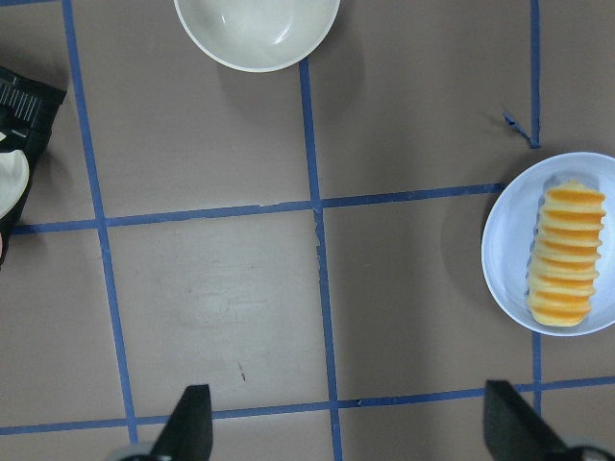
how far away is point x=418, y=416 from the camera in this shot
Approximately 52.7 centimetres
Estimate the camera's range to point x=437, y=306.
Approximately 50.7 centimetres
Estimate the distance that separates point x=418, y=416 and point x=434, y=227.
Approximately 22.6 centimetres
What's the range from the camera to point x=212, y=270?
Approximately 49.9 centimetres
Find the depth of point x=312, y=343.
Approximately 51.3 centimetres
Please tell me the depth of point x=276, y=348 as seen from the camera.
Approximately 51.3 centimetres
